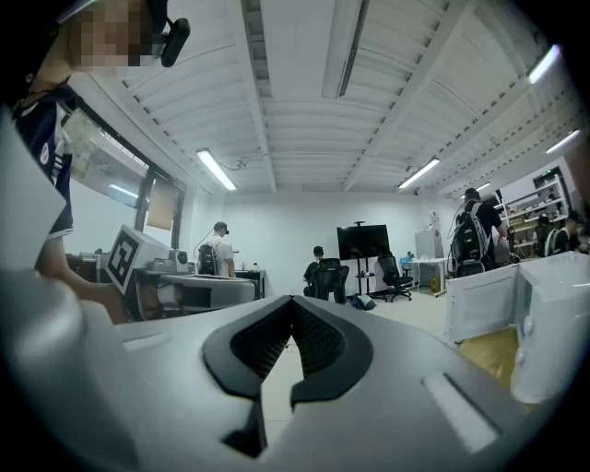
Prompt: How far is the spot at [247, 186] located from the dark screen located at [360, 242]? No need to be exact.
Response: 307 cm

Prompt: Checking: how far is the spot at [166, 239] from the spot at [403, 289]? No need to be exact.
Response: 531 cm

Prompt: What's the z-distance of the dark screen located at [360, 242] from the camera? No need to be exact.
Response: 290 cm

